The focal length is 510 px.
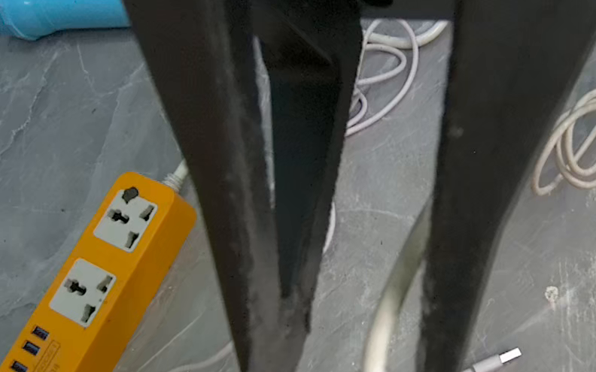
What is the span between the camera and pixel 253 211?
0.083 m

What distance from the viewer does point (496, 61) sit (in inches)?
2.33

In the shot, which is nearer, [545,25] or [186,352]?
[545,25]

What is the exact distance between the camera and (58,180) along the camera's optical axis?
0.432m

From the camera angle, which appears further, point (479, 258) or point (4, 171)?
point (4, 171)

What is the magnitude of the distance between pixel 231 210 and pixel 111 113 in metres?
0.394

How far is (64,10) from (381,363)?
465mm

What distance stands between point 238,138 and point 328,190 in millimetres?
38

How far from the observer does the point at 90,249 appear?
1.163 feet

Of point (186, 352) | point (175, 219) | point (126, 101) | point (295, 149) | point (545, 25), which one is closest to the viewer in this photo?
point (545, 25)

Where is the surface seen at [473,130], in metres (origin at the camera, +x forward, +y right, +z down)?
(0.062, 0.022, -0.007)

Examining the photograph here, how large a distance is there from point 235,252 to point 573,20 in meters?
0.056

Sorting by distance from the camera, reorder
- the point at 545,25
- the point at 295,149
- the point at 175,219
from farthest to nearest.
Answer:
the point at 175,219 > the point at 295,149 > the point at 545,25

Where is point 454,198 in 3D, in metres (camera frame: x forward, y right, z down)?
(0.066, 0.021, 0.002)

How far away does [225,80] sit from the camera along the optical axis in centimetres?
7.6

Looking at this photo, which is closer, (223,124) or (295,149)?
(223,124)

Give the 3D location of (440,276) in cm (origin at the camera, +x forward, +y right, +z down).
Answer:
(7.0, 2.1, 1.2)

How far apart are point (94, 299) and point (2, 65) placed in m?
0.270

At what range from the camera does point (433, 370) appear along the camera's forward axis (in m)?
0.077

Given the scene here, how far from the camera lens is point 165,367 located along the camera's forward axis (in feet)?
1.102

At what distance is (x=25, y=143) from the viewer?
0.460 m

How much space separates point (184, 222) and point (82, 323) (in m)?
0.086

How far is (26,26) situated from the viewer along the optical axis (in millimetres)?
483
